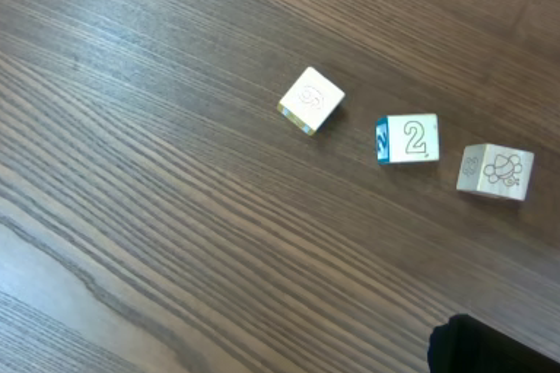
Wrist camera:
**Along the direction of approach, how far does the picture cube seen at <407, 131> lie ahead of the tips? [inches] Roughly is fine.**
Close to 8 inches.

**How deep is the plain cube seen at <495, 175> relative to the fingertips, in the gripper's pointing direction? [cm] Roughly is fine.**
It's 19 centimeters.

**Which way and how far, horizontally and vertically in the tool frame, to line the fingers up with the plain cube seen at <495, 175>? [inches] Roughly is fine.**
Move 7 inches to the right and 2 inches down.

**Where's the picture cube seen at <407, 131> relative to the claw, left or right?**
That's right.

